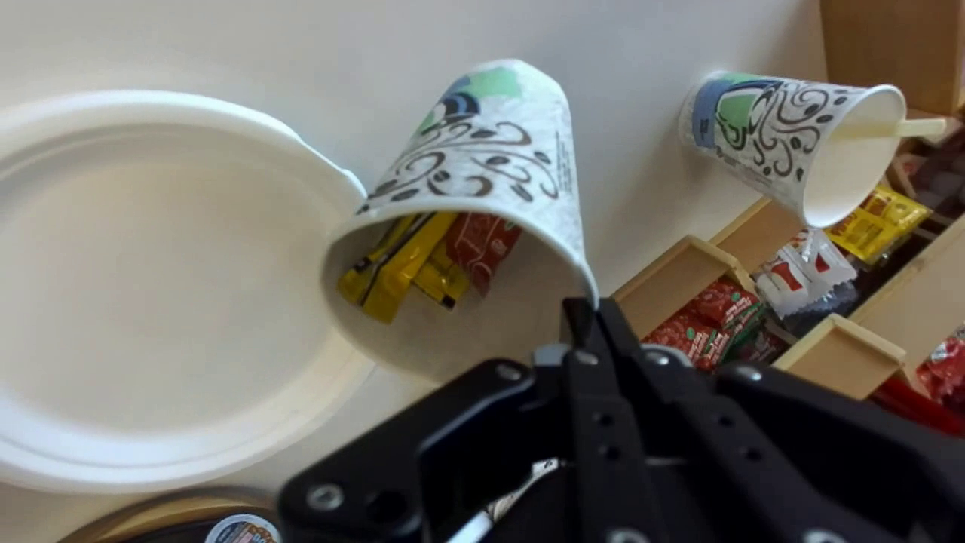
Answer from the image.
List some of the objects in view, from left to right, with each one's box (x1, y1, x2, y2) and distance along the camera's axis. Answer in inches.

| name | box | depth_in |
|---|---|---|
| white paper plate | [0, 90, 372, 492] | 11.3 |
| wooden compartment organizer | [614, 198, 965, 399] | 14.5 |
| red condiment packet | [642, 311, 717, 362] | 16.9 |
| red condiment packet | [688, 278, 759, 329] | 16.9 |
| red condiment packet | [693, 330, 731, 371] | 16.7 |
| red condiment packet | [728, 328, 789, 364] | 17.2 |
| red condiment packet | [728, 302, 765, 340] | 17.1 |
| wooden stir stick | [832, 118, 946, 139] | 12.8 |

